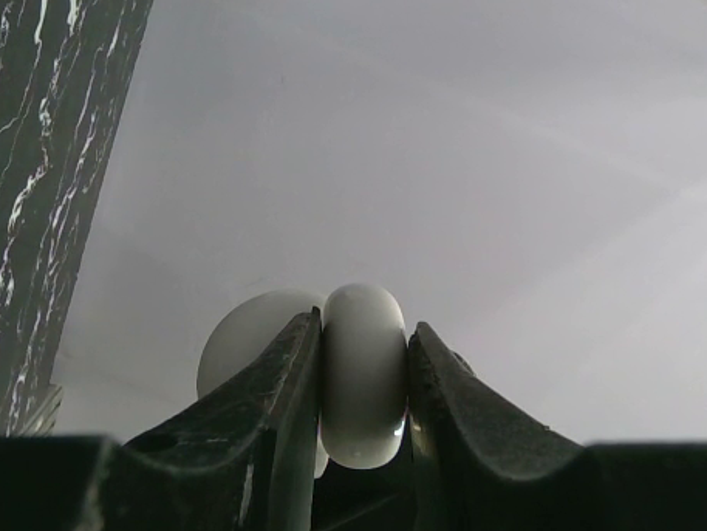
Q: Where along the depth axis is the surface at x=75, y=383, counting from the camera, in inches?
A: approximately 29.4 inches
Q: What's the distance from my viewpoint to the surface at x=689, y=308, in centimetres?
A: approximately 83.2 centimetres
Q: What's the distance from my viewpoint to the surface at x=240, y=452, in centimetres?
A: approximately 6.9 centimetres
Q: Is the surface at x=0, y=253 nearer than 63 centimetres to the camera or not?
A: yes
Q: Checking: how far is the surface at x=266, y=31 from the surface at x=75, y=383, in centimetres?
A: approximately 47.8 centimetres
